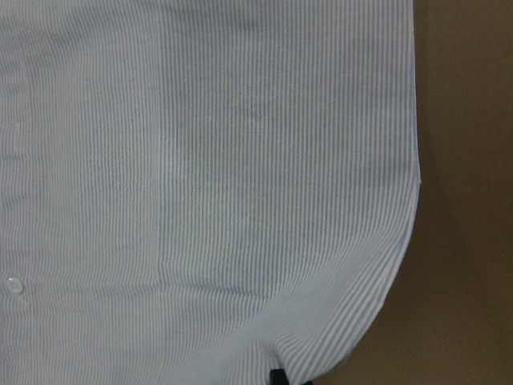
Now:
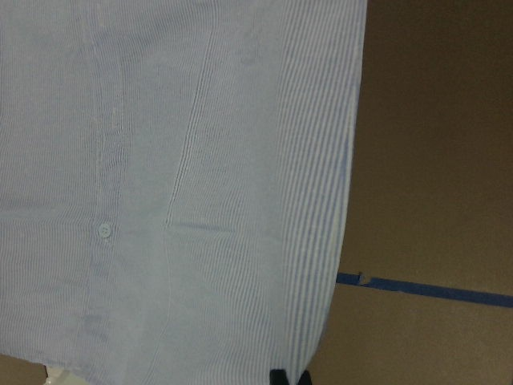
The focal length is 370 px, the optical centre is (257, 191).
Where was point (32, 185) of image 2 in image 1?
out of view
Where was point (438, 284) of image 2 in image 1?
out of view
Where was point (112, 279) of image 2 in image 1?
out of view
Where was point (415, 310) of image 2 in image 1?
out of view
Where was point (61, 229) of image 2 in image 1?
out of view
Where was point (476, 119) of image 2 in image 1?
out of view
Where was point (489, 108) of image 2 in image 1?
out of view
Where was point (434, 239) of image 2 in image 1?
out of view
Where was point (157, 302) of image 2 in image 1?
out of view
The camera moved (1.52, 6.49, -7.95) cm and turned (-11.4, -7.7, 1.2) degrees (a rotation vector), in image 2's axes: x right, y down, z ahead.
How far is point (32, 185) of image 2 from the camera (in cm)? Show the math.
In image 1: out of view, so can't triangulate
Estimated depth ≈ 39.1 cm
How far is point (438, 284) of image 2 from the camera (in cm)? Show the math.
In image 1: out of view, so can't triangulate
Estimated depth ≈ 29.5 cm
